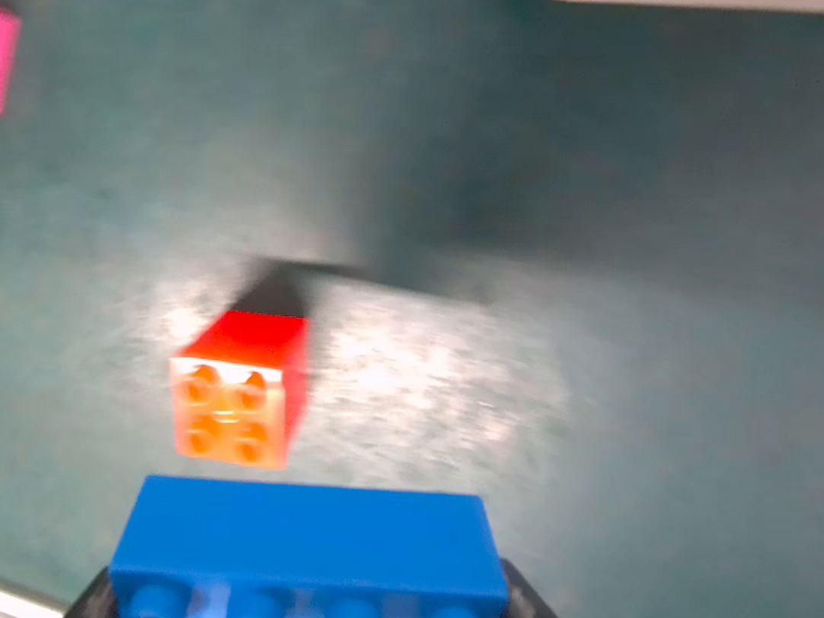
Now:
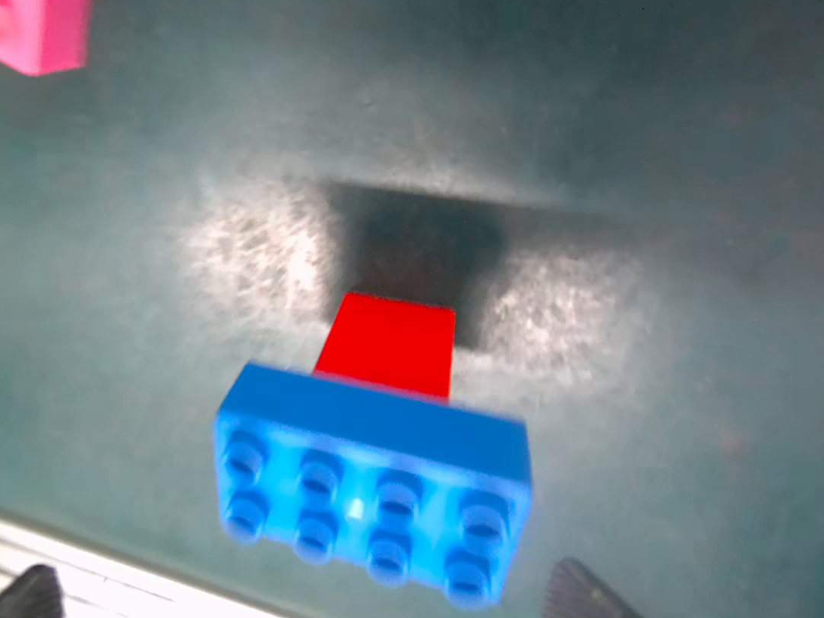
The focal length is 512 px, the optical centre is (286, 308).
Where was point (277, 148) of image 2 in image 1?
[153, 193]
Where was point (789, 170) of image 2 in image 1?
[505, 228]
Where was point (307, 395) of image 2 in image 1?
moved
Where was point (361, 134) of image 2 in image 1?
[215, 185]
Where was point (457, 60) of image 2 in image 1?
[280, 135]
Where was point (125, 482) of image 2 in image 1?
[13, 501]
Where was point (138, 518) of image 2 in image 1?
[23, 540]
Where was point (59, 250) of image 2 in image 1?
out of view
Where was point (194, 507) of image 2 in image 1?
[77, 525]
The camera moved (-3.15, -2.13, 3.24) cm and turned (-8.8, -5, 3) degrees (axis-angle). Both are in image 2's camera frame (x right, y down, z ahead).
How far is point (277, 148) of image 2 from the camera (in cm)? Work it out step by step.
Match in image 1: (153, 193)
Lens distortion: small, but non-square pixels can throw off triangulation
Depth: about 14.3 cm
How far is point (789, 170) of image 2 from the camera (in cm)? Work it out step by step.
Match in image 1: (505, 228)
Lens distortion: small, but non-square pixels can throw off triangulation
Depth: about 11.1 cm
